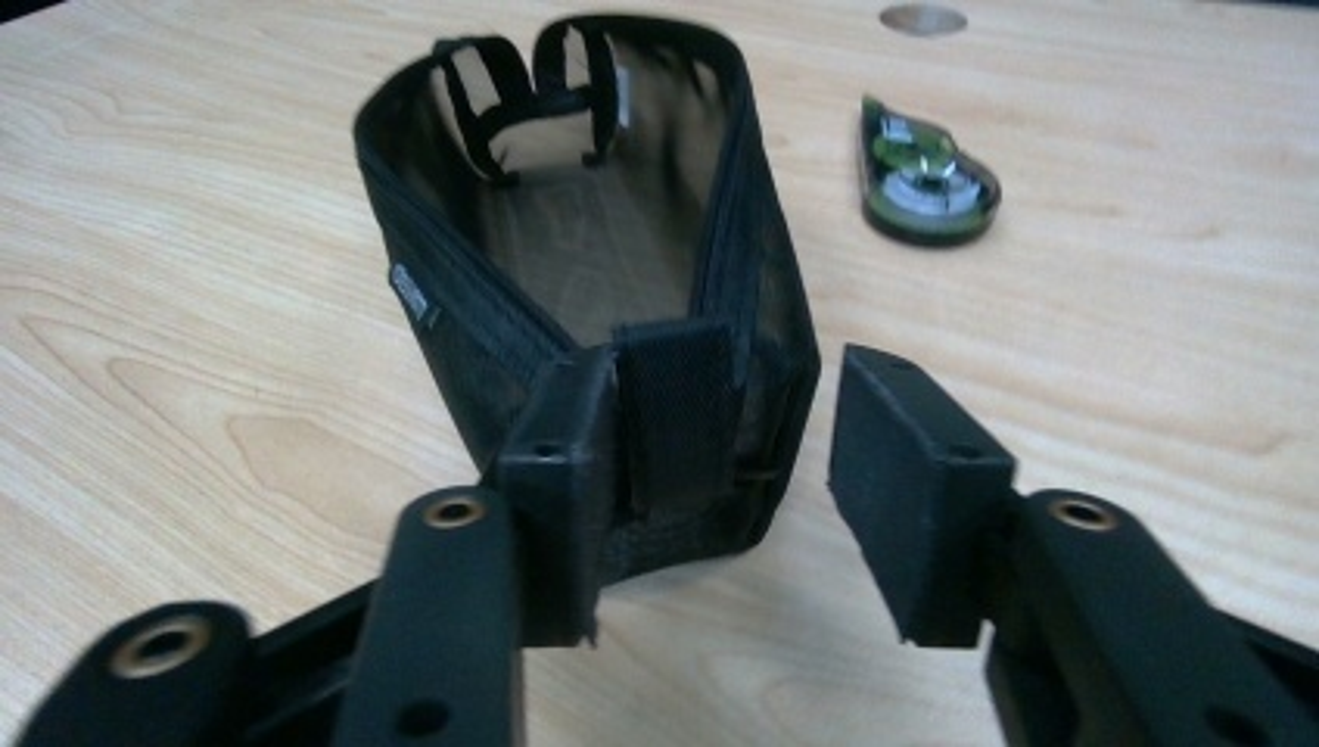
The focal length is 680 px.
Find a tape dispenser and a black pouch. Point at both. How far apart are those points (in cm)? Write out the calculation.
Tape dispenser: pixel (928, 172), depth ≈ 25.5 cm
Black pouch: pixel (592, 281), depth ≈ 23.7 cm
Difference across the image ≈ 13.3 cm
Depth difference = 25.5 − 23.7 = 1.8 cm
Total distance = √(difference across the image² + depth difference²) = √(13.3² + 1.8²) = 13.4 cm
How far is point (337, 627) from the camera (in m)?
0.065
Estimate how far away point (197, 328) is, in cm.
23.5
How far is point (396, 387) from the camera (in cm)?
21.2
